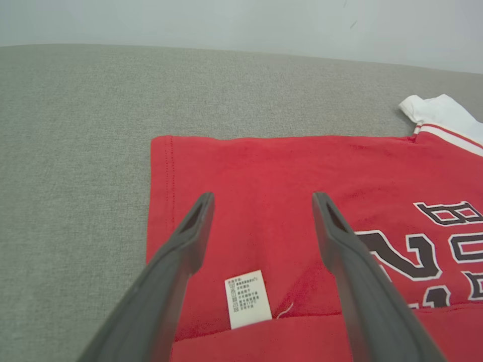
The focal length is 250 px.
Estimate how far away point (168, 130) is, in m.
0.23
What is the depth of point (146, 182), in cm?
19.9
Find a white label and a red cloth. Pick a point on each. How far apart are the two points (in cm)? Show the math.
White label: pixel (247, 297), depth: about 15.8 cm
Red cloth: pixel (292, 171), depth: about 21.8 cm
Gap in the image plane: about 9.1 cm
Depth gap = 21.8 - 15.8 = 6.0 cm
Distance = sqrt(gap in the image plane^2 + depth gap^2) = sqrt(9.1^2 + 6.0^2) = 10.9 cm
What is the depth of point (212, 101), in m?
0.27
